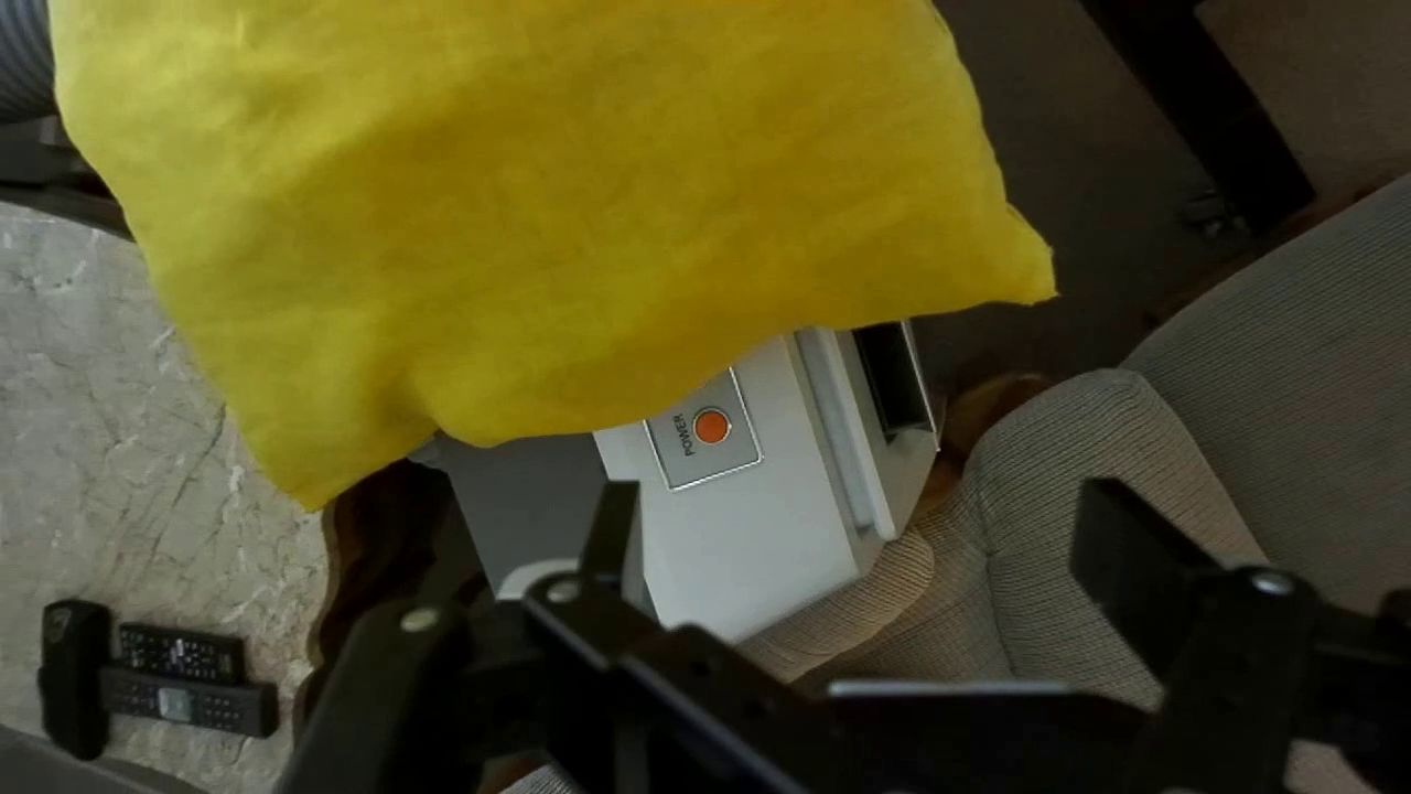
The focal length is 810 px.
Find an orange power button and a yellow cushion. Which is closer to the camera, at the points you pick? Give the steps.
Orange power button: pixel (712, 426), depth ~ 38.2 cm
Yellow cushion: pixel (551, 221), depth ~ 25.0 cm
Compare the depths: 25.0 < 38.2
Answer: yellow cushion
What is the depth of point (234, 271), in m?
0.30
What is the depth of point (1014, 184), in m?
1.11
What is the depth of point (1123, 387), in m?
0.71
